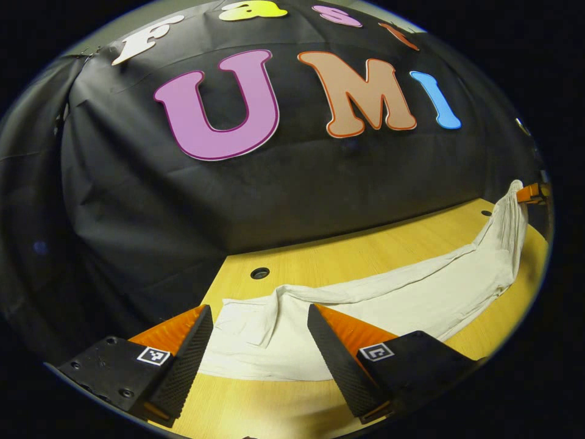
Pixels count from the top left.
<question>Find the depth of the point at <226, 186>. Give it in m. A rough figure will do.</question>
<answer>The depth is 0.48 m.</answer>
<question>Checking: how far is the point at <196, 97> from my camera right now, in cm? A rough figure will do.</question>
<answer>Maybe 35 cm.</answer>
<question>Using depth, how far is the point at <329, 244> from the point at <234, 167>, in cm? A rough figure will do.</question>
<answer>It comes to 38 cm.</answer>
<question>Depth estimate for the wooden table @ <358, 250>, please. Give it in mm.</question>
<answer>I'd estimate 530 mm.</answer>
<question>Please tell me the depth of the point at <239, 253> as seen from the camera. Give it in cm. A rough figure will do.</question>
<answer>Depth: 63 cm.</answer>
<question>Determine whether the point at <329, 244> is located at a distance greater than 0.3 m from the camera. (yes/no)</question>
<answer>yes</answer>
